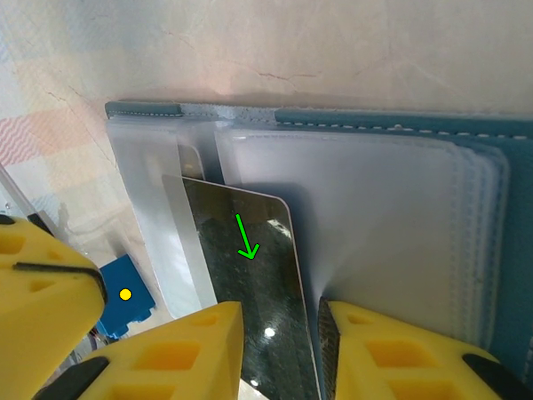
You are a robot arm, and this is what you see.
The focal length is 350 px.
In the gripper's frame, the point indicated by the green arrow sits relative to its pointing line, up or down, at 0.013 m up.
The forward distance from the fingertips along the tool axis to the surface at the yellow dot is 0.097 m.
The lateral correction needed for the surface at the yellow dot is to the left.
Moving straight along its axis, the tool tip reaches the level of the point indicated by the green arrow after 0.009 m.
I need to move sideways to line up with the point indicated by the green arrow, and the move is 0.009 m to the left.
